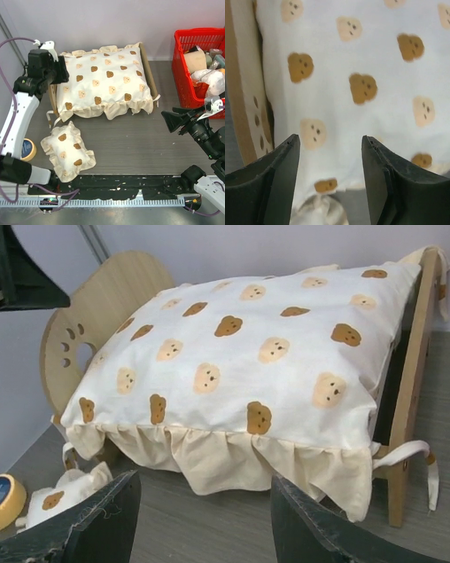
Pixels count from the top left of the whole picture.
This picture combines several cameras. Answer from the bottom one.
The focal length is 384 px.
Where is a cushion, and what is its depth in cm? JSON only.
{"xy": [250, 358], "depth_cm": 43.3}
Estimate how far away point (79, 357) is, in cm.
62.9
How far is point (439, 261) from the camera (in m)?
0.555
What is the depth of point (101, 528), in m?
0.099
